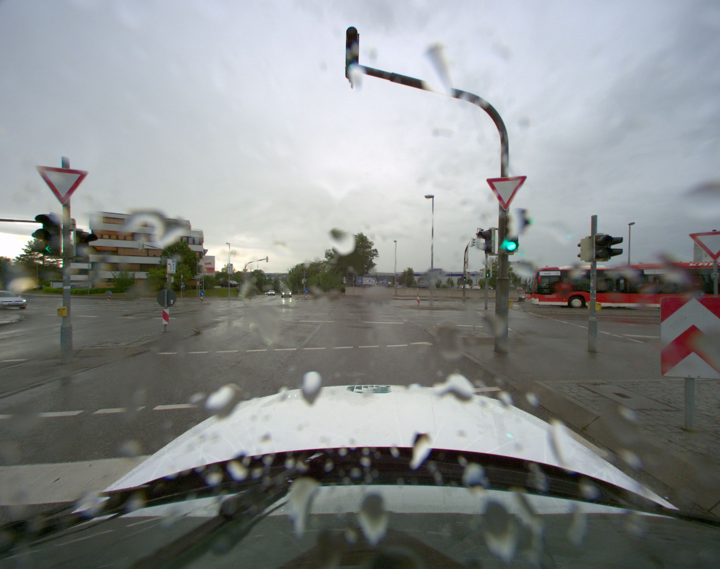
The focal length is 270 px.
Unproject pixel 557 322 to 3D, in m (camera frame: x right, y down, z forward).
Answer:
(8.33, 1.70, 11.66)

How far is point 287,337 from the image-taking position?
326 inches

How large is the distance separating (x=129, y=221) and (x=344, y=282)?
156 feet

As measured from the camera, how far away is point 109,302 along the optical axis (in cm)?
3070

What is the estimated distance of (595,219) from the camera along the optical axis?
6.42 meters

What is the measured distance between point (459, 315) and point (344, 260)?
40.7 m

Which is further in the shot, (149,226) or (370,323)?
(149,226)

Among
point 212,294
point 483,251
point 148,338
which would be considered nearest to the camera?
point 483,251

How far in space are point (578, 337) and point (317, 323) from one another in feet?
29.7

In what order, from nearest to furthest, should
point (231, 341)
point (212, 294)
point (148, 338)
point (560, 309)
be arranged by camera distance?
point (231, 341) → point (148, 338) → point (560, 309) → point (212, 294)

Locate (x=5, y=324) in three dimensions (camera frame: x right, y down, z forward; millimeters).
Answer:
(-16027, 1845, 11994)

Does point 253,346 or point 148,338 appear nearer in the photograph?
point 253,346

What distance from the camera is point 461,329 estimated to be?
338 inches

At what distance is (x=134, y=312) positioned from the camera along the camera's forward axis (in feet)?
27.0

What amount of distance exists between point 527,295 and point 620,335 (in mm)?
21548

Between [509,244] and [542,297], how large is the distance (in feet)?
55.3

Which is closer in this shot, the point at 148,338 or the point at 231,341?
the point at 231,341

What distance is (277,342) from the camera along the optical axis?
7500 millimetres

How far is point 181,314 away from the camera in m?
8.90

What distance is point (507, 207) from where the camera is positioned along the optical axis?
6.10m

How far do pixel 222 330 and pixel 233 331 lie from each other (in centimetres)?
45

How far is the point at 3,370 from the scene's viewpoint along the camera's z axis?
16.9 ft

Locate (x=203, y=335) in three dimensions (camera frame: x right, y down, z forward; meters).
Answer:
(-5.45, 1.75, 9.11)
